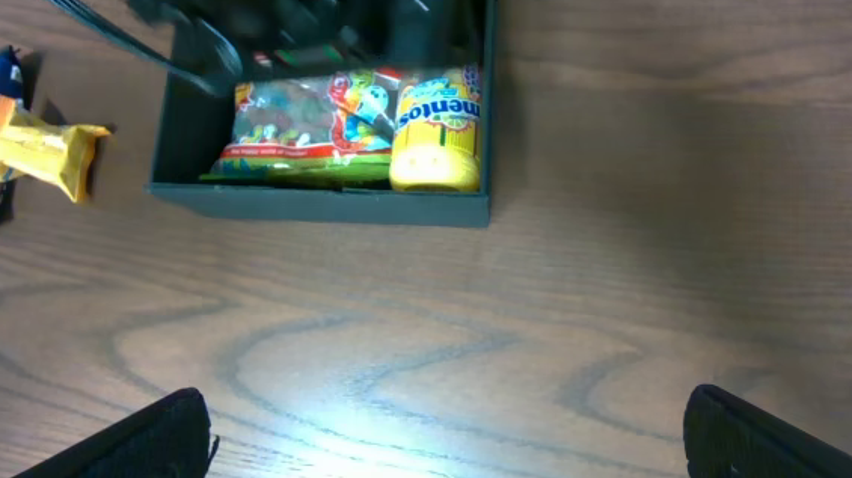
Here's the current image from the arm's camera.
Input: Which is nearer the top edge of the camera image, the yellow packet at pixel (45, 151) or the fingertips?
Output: The yellow packet at pixel (45, 151)
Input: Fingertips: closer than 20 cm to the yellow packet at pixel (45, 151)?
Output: Nope
